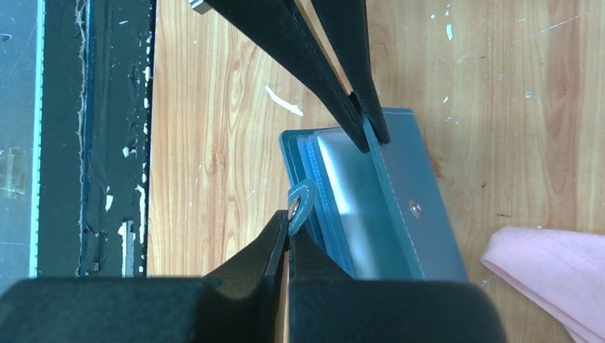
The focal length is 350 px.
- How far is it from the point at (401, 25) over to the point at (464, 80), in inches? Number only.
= 1.9
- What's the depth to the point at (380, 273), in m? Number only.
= 0.154
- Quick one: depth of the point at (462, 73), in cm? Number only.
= 19.3
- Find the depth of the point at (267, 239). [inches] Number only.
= 4.3
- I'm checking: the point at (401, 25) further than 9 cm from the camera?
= yes
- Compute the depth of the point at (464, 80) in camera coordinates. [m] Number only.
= 0.192
